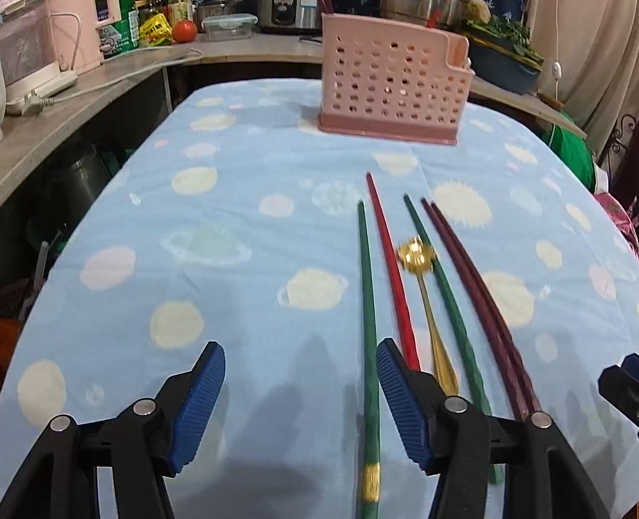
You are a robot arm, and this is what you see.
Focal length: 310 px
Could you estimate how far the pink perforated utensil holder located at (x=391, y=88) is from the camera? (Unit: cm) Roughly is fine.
The camera is 31 centimetres from the pink perforated utensil holder located at (x=391, y=88).

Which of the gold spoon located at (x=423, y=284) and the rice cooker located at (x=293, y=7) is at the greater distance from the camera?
My answer is the rice cooker.

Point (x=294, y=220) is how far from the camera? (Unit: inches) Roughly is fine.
Maybe 9 inches.

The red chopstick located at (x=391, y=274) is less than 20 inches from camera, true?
Yes.

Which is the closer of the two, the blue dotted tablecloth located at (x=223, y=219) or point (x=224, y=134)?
The blue dotted tablecloth located at (x=223, y=219) is closer.

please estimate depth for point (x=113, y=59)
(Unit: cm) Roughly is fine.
I'd say 47 centimetres.

